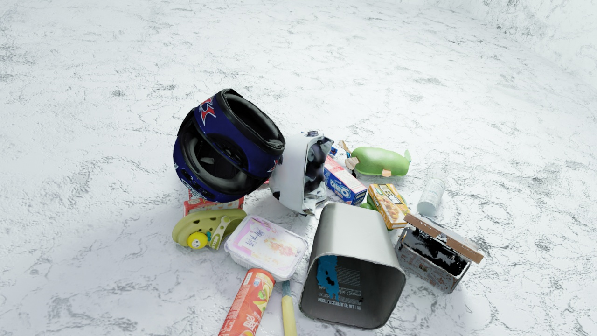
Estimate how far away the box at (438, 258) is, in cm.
101.6
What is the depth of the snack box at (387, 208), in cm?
117.5
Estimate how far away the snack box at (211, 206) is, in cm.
109.2
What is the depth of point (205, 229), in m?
0.99
